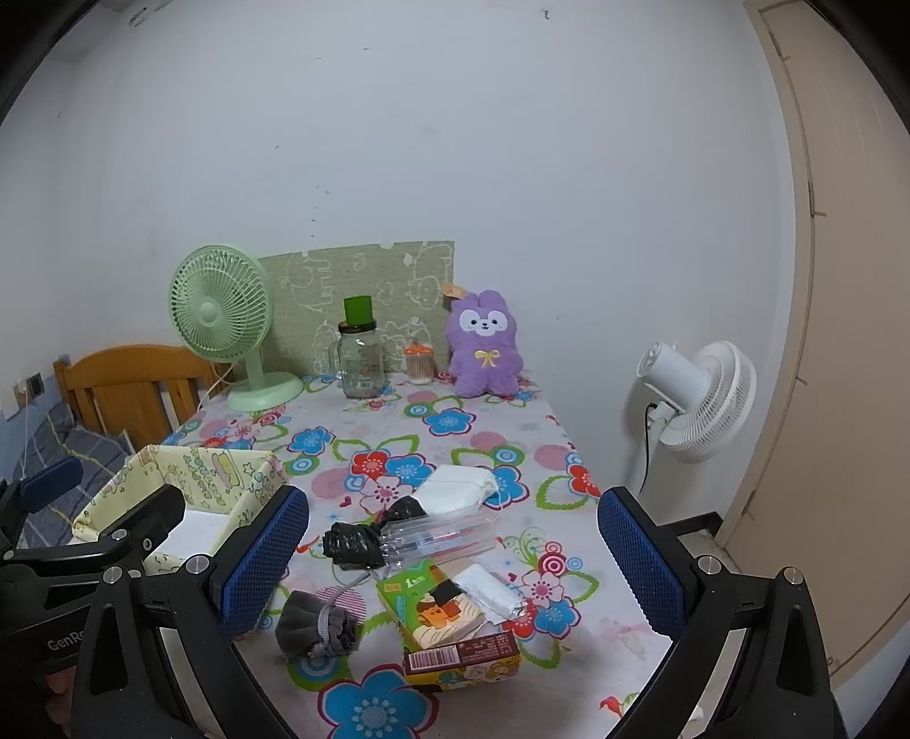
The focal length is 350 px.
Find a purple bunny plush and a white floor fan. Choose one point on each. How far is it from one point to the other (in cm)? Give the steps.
Purple bunny plush: pixel (482, 327), depth ≈ 64.6 cm
White floor fan: pixel (706, 391), depth ≈ 59.6 cm
Difference across the image ≈ 49.1 cm
Depth difference = 64.6 - 59.6 = 5.0 cm
Total distance = √(difference across the image² + depth difference²) = √(49.1² + 5.0²) = 49.4 cm
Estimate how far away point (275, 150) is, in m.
0.564
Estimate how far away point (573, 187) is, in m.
0.628
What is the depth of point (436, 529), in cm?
29.5
